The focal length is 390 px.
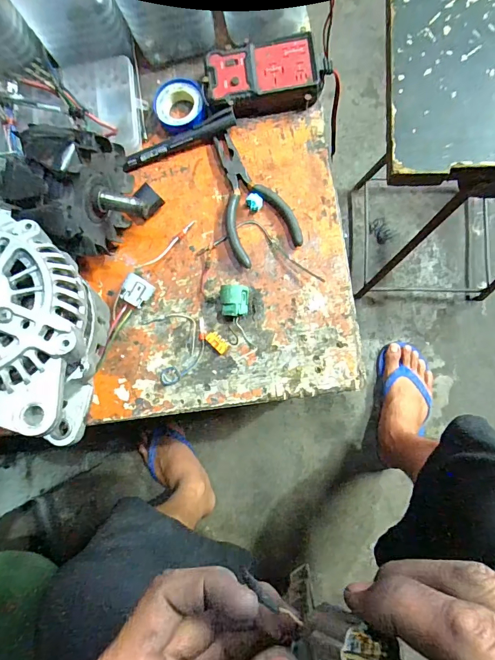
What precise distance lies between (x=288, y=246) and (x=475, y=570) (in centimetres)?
29.5

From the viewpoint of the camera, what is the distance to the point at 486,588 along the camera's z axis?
0.13 m

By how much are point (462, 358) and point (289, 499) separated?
0.47 meters

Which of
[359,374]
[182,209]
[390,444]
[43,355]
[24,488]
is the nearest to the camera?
[43,355]

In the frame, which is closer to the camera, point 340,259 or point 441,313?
point 340,259

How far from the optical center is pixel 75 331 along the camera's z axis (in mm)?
281

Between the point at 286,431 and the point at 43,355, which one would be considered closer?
the point at 43,355

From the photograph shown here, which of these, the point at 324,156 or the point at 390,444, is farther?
the point at 390,444

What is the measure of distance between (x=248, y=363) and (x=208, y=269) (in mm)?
101

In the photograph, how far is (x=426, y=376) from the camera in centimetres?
78.7

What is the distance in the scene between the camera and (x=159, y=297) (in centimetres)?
38.8

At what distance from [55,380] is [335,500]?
710mm

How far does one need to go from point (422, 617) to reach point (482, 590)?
2.6 centimetres

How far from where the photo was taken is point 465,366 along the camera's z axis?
81.6 centimetres

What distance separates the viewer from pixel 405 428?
72.2 cm

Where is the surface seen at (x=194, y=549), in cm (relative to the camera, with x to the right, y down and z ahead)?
(-6.9, 28.5, 50.0)

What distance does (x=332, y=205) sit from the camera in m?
0.38

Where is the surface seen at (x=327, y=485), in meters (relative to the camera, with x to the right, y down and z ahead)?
(0.169, 0.331, 0.815)

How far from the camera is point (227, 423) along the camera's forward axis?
852 millimetres

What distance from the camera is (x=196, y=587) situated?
181mm

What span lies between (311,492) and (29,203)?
0.74 metres

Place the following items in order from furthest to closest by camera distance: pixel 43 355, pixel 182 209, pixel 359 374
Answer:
pixel 182 209 > pixel 359 374 > pixel 43 355

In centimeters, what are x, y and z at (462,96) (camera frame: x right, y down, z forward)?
(19.4, -21.1, 35.2)
